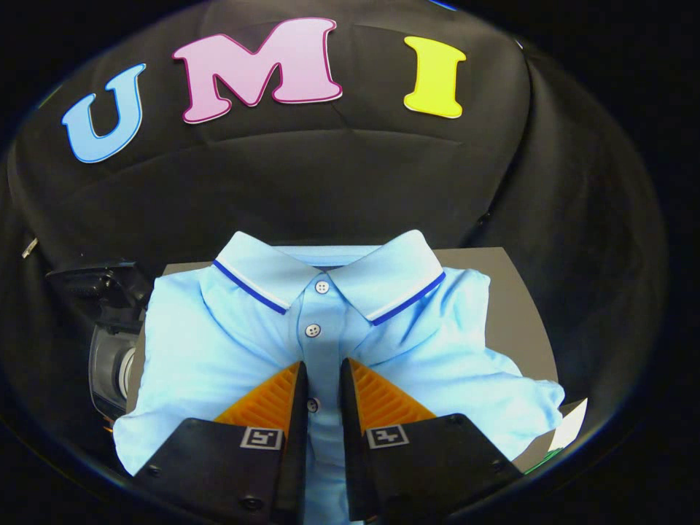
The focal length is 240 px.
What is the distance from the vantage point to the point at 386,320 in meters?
0.15

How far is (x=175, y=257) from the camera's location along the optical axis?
646mm

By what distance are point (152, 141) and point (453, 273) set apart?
67.4 cm

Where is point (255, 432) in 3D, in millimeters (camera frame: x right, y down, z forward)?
(-32, 70, 60)

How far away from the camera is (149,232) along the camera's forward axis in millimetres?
541

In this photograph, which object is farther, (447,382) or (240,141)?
(240,141)

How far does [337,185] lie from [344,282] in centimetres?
50.5

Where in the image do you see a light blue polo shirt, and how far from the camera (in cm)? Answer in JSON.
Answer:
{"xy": [232, 342], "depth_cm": 14.8}

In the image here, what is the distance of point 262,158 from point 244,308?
19.11 inches

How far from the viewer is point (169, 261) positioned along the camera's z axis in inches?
25.49

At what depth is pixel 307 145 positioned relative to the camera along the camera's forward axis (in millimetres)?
496

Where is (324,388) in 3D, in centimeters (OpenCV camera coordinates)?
(-1.4, 8.6, 12.4)

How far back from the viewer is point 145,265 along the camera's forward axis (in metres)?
0.62

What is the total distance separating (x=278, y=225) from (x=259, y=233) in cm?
6.6

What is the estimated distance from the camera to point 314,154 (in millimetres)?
518

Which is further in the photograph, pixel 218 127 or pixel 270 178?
pixel 270 178

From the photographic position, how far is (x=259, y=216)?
2.041ft

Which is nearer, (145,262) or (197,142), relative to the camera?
(197,142)

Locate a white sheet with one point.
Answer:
(571,426)

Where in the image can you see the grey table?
(520, 313)
